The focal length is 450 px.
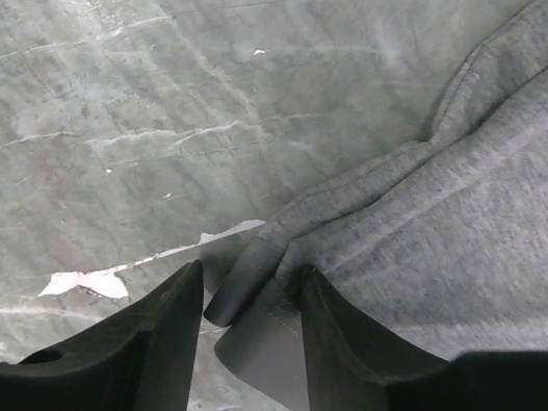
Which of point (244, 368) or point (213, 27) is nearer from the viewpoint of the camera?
point (213, 27)

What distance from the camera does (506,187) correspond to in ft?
0.44

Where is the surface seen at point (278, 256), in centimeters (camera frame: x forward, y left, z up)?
(14.8, -0.1, -1.7)

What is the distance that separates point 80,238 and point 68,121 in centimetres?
4.1

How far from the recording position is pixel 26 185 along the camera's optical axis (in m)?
0.14

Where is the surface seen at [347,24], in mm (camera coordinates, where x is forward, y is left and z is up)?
(119, -19, 47)

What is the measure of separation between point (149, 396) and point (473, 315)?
0.12 metres

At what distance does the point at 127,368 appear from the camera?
70mm

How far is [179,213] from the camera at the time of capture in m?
0.14

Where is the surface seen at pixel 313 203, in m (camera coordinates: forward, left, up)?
(0.140, -0.012, 0.001)

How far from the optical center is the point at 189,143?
0.14 meters

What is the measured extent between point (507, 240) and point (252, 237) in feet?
0.27

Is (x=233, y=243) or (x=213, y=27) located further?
(x=233, y=243)

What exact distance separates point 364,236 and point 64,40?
0.10m

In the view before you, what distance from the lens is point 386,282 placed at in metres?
0.15

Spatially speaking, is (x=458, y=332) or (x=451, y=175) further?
(x=458, y=332)

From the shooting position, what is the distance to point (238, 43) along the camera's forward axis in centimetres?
12.2

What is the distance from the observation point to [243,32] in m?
0.12

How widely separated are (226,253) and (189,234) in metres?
0.01

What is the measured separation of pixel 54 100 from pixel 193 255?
64mm

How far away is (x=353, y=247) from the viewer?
145 mm
